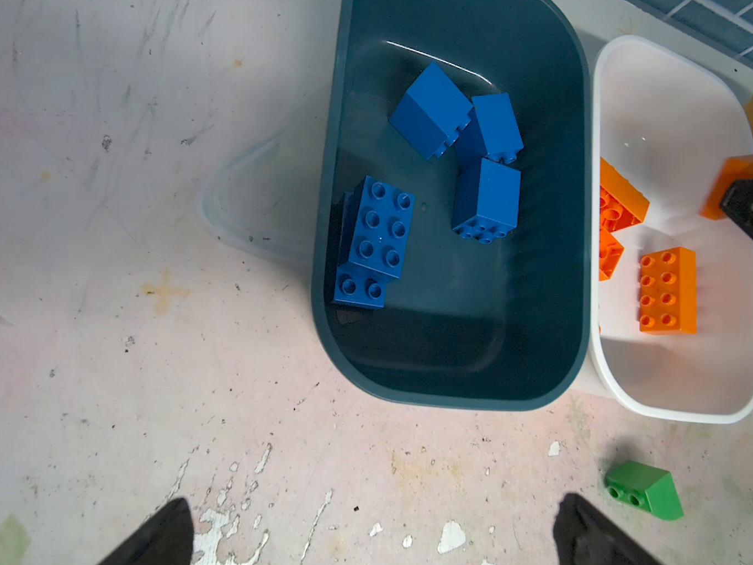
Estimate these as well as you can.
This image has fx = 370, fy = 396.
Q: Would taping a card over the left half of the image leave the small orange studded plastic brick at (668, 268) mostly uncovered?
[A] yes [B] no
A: A
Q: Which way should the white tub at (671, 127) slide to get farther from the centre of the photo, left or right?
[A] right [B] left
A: A
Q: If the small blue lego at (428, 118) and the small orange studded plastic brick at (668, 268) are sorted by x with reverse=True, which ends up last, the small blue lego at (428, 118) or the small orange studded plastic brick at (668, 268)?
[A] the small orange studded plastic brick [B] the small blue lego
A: B
